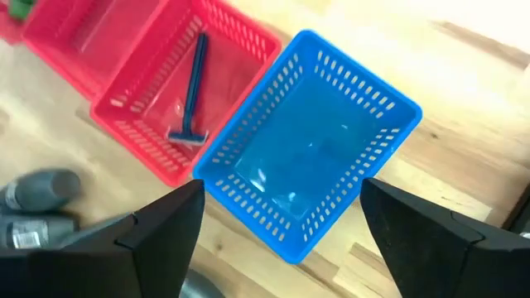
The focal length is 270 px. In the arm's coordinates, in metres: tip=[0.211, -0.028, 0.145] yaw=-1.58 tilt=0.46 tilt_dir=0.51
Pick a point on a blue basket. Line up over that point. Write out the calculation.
Blue basket: pixel (306, 156)
Spot straight below the gripper: (314, 174)
Gap right in the image: about -0.007 m
Gap up in the image: about 0.017 m
Image right, in the arm's axes = (cos(yaw), sin(yaw)) = (cos(-1.58), sin(-1.58)) = (-0.009, -1.000)
Image up, in the arm's axes = (-sin(yaw), cos(yaw)) = (1.000, -0.009)
Move = gap right * image right + gap up * image up = -0.007 * (-0.009, -1.000) + 0.017 * (1.000, -0.009) = (0.017, 0.007) m
New position = tip + move = (0.211, -0.028) + (0.017, 0.007) = (0.228, -0.021) m
Length of the move = sqrt(0.017^2 + 0.007^2) = 0.018 m
Lined up before the move (within 0.02 m)? 0.018 < 0.02, so yes
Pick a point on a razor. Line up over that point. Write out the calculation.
Razor: pixel (192, 87)
Spot straight below the gripper: (314, 174)
Gap right in the image: about -0.118 m
Gap up in the image: about 0.086 m
Image right, in the arm's axes = (cos(yaw), sin(yaw)) = (cos(-1.58), sin(-1.58)) = (-0.009, -1.000)
Image up, in the arm's axes = (-sin(yaw), cos(yaw)) = (1.000, -0.009)
Move = gap right * image right + gap up * image up = -0.118 * (-0.009, -1.000) + 0.086 * (1.000, -0.009) = (0.087, 0.117) m
New position = tip + move = (0.211, -0.028) + (0.087, 0.117) = (0.298, 0.089) m
Length of the move = sqrt(0.087^2 + 0.117^2) = 0.146 m
Lined up before the move (within 0.02 m)? 0.146 >= 0.02, so no
